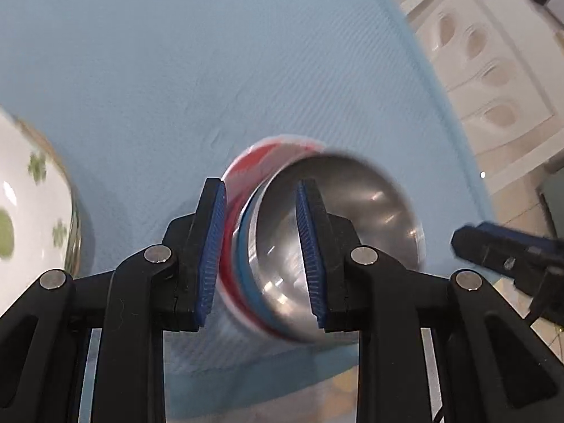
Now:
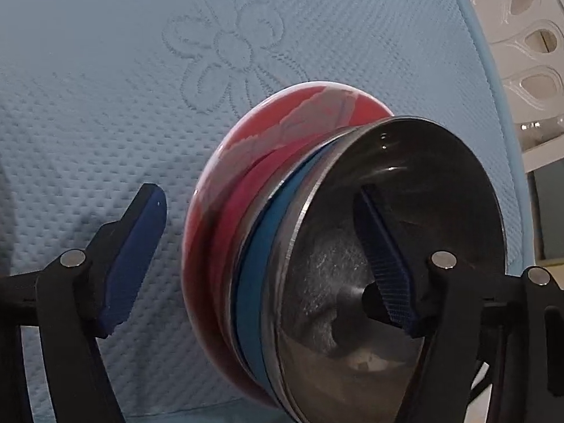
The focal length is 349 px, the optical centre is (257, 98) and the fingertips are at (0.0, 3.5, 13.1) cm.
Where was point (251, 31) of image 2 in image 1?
[246, 106]
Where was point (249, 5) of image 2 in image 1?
[244, 87]
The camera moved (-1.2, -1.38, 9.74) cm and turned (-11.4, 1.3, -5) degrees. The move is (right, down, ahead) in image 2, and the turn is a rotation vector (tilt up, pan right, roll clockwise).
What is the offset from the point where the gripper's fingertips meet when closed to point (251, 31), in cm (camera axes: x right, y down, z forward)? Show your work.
In image 1: (246, 106)
Lens distortion: too large to triangulate
Estimated depth ≈ 22.1 cm
Right of the camera = (x - centre x) * depth / focal length = (251 - 257) * 22.1 / 349 = -0.4 cm
Down from the camera = (y - centre y) * depth / focal length = (31 - 98) * 22.1 / 349 = -4.2 cm
From the fingertips = (right, down, depth) - fingertips = (-0.4, -4.2, 22.1) - (0.0, 3.5, 13.1) = (-0.4, -7.7, 9.0) cm
Is that point where the fingertips would close? no
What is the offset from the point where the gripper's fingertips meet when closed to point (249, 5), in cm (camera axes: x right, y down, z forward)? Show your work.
In image 1: (244, 87)
Lens distortion: too large to triangulate
Estimated depth ≈ 22.9 cm
Right of the camera ≈ -0.5 cm
Down from the camera ≈ -6.3 cm
From the fingertips = (right, down, depth) - fingertips = (-0.5, -6.3, 22.9) - (0.0, 3.5, 13.1) = (-0.5, -9.8, 9.8) cm
Is that point where the fingertips would close? no
